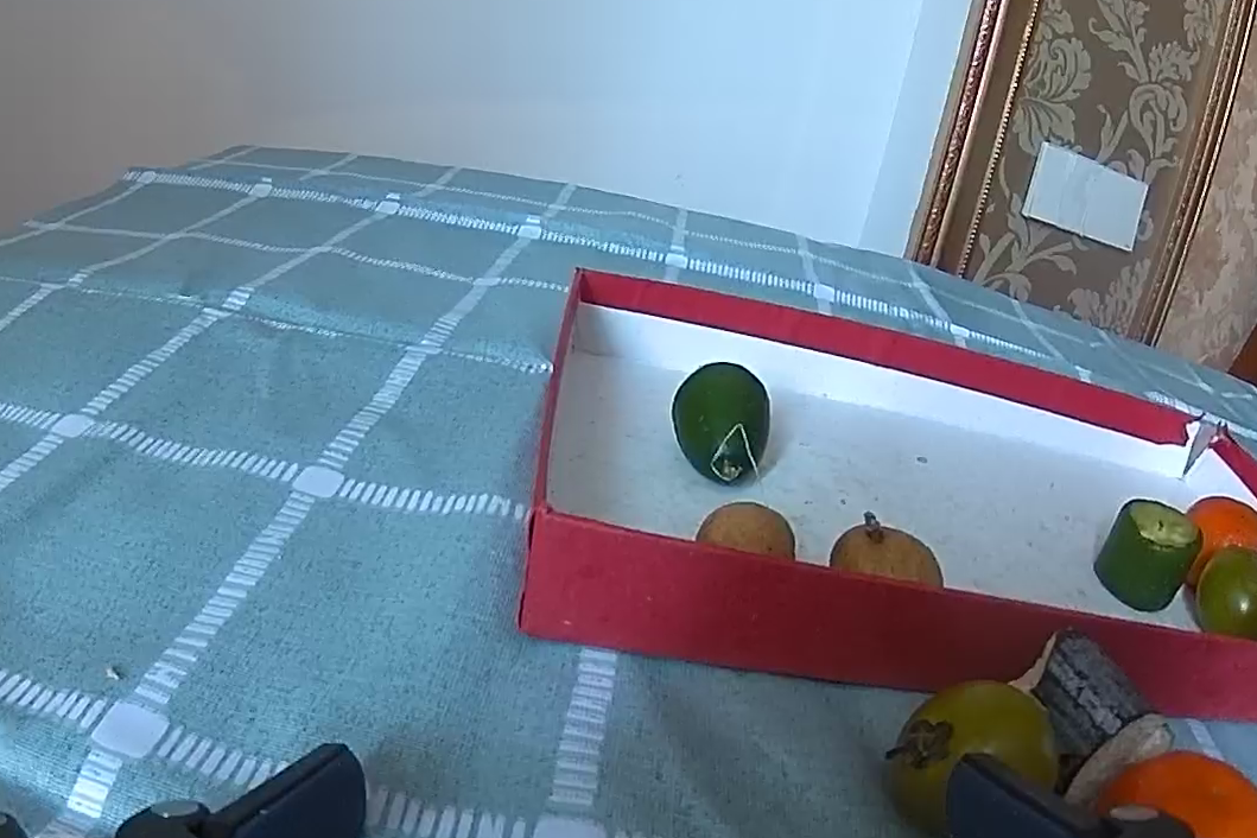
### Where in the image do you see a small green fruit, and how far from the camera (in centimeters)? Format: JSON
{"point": [1240, 590], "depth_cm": 25.0}

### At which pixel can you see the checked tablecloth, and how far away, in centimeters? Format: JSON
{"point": [203, 505], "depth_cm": 21.4}

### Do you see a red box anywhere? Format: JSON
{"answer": true}

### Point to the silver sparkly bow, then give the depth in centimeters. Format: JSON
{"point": null, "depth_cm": null}

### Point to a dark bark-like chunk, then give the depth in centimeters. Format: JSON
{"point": [1096, 680], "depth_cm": 17.6}

